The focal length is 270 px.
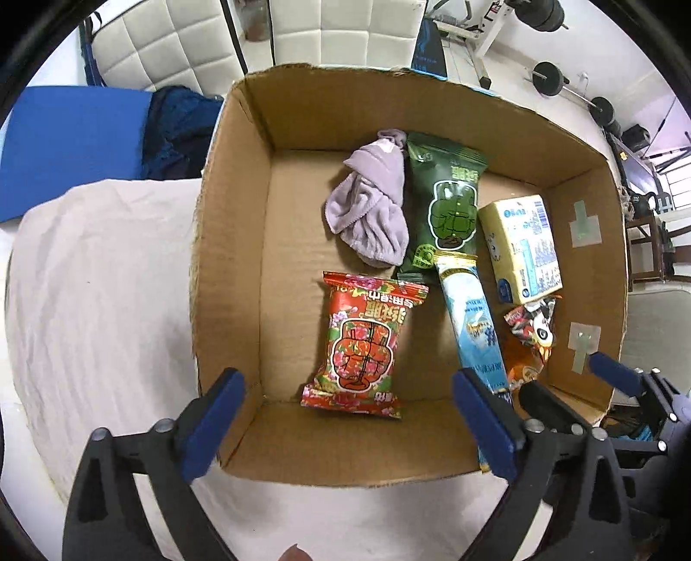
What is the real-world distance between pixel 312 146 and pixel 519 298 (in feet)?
0.741

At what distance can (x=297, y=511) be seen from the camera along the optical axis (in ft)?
0.716

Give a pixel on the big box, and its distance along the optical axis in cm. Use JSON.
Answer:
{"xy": [233, 242], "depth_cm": 16.1}

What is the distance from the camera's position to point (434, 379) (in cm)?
22.7

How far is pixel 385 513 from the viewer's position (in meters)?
0.226

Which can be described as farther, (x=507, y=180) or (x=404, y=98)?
(x=507, y=180)

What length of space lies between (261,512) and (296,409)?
6.27 inches

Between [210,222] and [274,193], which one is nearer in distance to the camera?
[210,222]

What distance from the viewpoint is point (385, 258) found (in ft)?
0.642

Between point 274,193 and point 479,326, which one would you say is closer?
point 479,326

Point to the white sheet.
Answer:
(99, 276)

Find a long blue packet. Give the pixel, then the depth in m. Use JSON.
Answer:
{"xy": [473, 319], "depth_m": 0.167}

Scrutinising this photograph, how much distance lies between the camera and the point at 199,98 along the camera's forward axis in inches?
17.66

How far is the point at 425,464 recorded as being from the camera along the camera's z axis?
0.144 meters

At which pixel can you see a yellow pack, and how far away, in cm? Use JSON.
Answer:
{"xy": [523, 248], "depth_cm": 18.4}

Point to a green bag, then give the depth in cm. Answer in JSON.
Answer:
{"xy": [449, 207], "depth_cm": 18.9}

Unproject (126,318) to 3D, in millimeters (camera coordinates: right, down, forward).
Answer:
(-240, 25, 210)

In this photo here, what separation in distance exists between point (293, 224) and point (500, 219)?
0.580 ft

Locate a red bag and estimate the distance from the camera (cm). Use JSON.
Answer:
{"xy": [363, 345], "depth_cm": 19.5}

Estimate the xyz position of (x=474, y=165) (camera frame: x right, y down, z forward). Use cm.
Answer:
(10.8, -11.2, 19.0)

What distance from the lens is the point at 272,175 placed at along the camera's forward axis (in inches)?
8.72

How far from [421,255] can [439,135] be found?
0.362ft

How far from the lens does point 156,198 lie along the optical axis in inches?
8.49
